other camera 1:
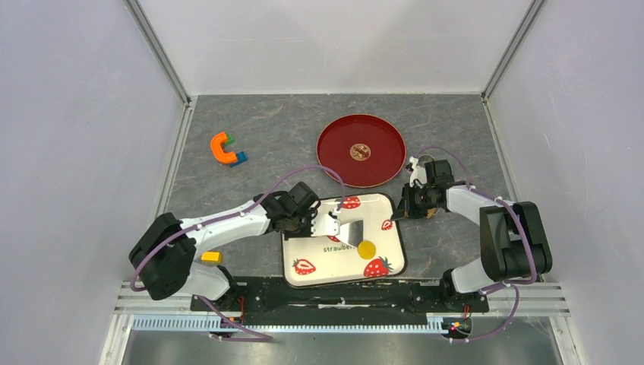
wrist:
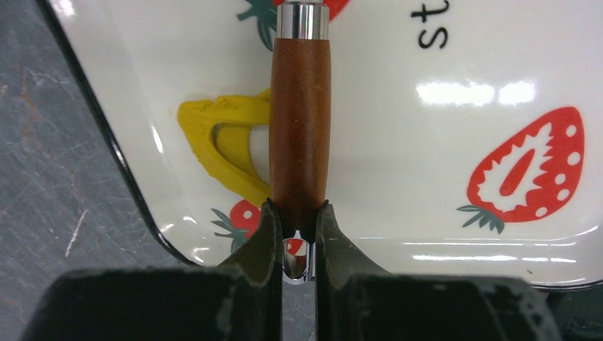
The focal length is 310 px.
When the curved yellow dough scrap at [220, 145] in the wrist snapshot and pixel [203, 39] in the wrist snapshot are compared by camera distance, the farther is the curved yellow dough scrap at [220, 145] in the wrist snapshot.
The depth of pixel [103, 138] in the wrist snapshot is eighteen centimetres.
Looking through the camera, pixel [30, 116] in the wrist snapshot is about eighteen centimetres away.
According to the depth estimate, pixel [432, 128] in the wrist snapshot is fourteen centimetres from the camera.
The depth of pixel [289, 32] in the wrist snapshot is eleven centimetres.
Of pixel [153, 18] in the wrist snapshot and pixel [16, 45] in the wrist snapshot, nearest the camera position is pixel [153, 18] in the wrist snapshot.
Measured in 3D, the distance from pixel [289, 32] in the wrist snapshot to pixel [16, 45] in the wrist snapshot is sixteen centimetres.
